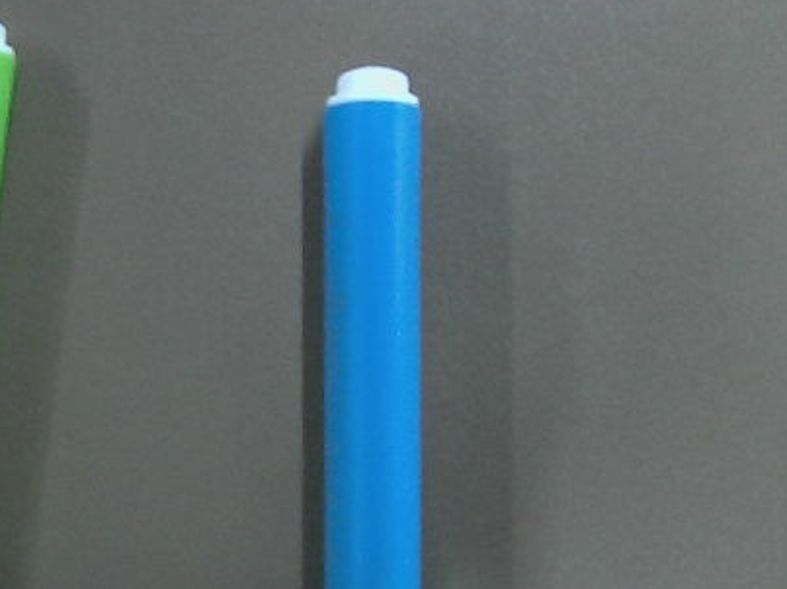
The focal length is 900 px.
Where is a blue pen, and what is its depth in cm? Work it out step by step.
Location: (373, 527)
Opposite edges: (327, 372), (418, 372)
Size in pixels = 418 − 327 = 91 px
Real size ≈ 1.4 cm
Distance from the camera = focal length × real size ÷ size in pixels = 900 × 1.4 ÷ 91 = 13.8 cm
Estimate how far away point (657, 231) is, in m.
0.158
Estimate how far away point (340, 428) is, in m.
0.140
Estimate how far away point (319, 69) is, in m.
0.159
